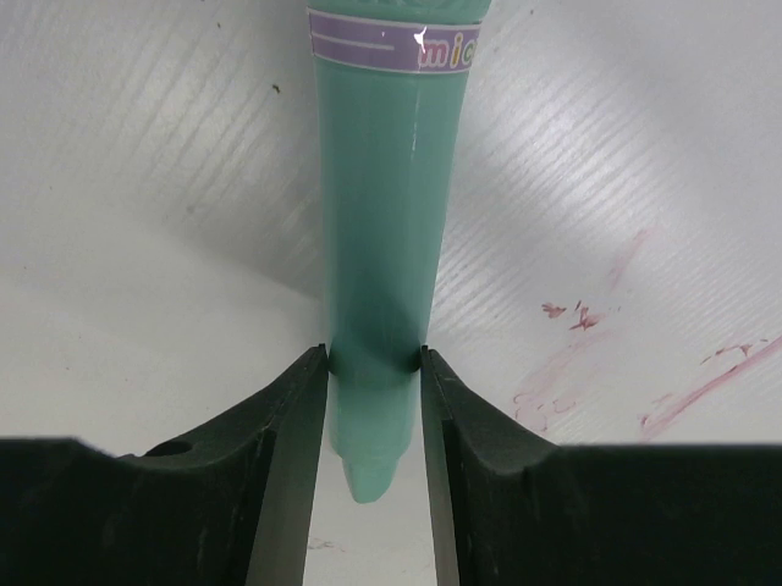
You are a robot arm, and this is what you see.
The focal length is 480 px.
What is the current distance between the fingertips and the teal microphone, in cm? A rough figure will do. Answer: 9
